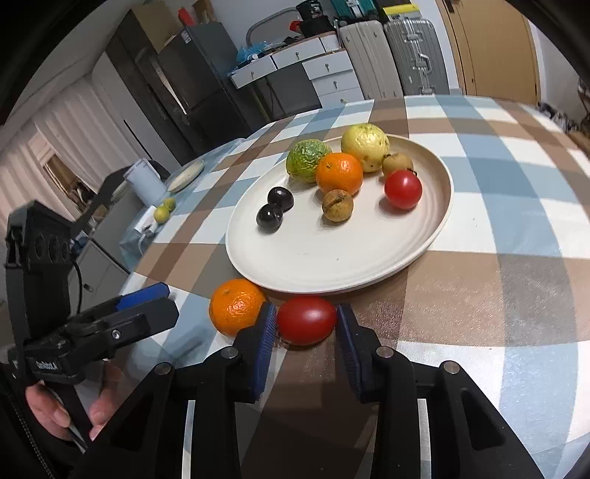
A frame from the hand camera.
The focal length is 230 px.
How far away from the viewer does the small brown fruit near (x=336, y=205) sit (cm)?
16.5 cm
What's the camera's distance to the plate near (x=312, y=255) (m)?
0.172 m
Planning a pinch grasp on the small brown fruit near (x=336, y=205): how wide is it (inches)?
1.0 in
